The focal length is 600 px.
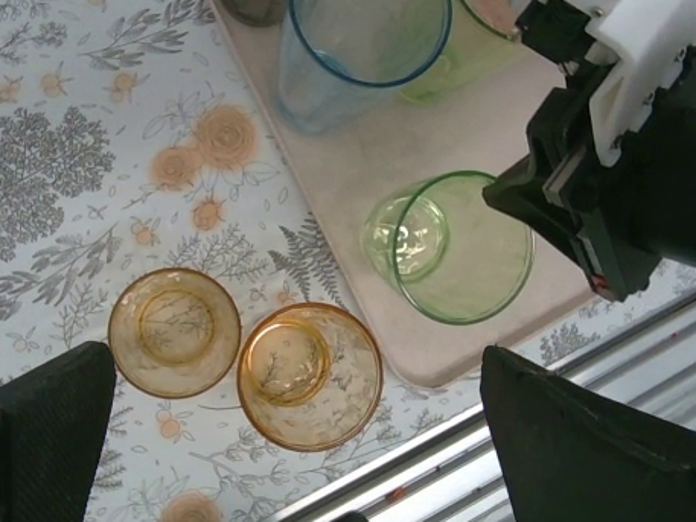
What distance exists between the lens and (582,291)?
48.0 centimetres

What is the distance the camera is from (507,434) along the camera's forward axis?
0.428ft

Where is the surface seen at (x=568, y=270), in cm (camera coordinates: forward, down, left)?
(47.8, 0.7, -16.9)

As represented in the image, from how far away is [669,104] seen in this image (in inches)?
8.93

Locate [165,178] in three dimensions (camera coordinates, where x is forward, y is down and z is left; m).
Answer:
(0.402, -0.057, 0.126)

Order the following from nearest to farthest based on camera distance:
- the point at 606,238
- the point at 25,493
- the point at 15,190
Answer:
the point at 25,493 < the point at 606,238 < the point at 15,190

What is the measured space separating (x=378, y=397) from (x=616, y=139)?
0.190 meters

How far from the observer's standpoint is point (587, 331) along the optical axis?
0.484m

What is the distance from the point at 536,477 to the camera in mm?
116

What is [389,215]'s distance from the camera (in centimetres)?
40.5

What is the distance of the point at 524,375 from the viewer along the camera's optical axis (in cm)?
12.3

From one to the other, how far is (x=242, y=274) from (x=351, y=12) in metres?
0.190

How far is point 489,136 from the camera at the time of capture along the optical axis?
18.39 inches

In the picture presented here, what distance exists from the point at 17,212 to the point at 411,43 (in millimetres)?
270

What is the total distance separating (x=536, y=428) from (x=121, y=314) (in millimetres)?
271

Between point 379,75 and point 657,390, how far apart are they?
337 millimetres

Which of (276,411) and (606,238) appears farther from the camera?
(276,411)

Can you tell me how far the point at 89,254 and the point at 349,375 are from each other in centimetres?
19.9

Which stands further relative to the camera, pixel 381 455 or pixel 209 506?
pixel 381 455

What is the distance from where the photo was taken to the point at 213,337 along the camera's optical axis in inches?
15.77

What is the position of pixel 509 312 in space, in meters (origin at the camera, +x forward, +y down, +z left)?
(0.463, 0.039, -0.121)

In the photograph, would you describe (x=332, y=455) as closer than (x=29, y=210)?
No

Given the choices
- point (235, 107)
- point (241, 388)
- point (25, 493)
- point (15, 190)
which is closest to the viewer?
point (25, 493)
